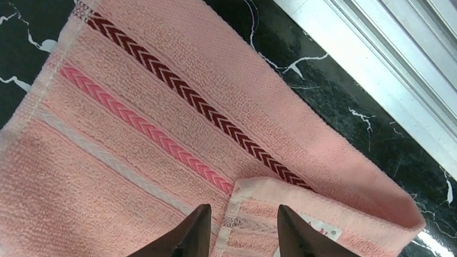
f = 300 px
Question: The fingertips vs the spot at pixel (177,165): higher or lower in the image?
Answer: Lower

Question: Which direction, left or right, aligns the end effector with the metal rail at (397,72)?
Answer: Right

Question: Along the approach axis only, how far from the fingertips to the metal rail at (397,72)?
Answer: ~58 mm

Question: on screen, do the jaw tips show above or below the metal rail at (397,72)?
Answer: Below

